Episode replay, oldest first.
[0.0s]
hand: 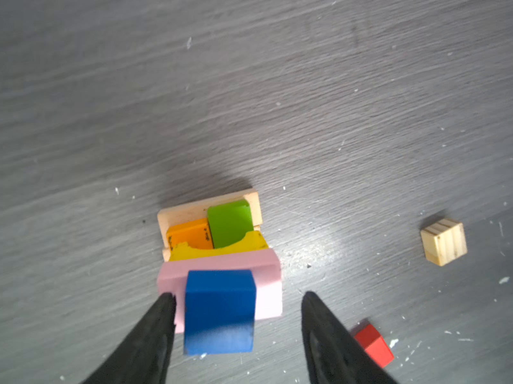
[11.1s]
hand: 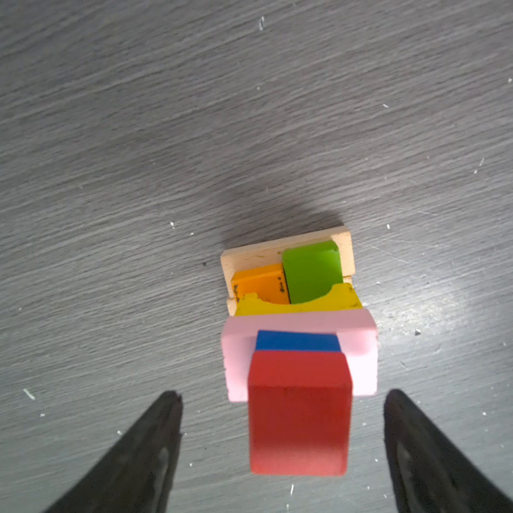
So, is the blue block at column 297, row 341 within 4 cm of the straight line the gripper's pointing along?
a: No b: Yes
b
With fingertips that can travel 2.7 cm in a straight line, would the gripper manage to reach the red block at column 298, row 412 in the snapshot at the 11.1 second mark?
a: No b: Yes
b
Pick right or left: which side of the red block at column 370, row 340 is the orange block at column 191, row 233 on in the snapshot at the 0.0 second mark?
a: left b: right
a
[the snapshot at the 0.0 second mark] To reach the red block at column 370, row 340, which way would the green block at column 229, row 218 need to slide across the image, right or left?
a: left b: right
b
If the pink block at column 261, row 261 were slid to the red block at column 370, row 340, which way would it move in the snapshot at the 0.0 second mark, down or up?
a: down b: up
a
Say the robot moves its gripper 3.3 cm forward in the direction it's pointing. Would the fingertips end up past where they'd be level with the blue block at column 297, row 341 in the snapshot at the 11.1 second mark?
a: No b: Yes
b
